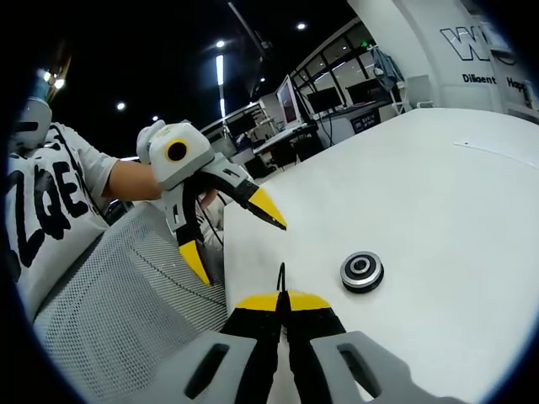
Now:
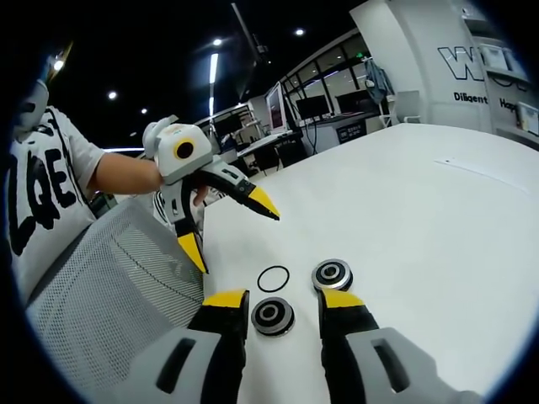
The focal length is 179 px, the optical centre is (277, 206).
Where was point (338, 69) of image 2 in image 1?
[346, 60]
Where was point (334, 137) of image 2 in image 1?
[349, 128]
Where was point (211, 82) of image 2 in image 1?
[220, 83]
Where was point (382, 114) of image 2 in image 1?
[395, 102]
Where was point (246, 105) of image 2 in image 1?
[257, 104]
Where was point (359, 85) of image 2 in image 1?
[368, 74]
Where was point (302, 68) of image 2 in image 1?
[309, 62]
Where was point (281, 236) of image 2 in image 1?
[304, 230]
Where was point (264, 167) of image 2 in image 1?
[281, 163]
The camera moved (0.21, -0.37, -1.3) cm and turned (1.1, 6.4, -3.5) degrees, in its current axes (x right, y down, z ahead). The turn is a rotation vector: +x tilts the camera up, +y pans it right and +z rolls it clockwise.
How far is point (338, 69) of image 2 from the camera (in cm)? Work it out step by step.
Same point in image 1: (346, 60)
Lens distortion: too large to triangulate
Estimated depth ≈ 270.7 cm
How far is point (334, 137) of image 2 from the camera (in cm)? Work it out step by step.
Same point in image 1: (349, 128)
Lens distortion: too large to triangulate
Estimated depth ≈ 190.5 cm
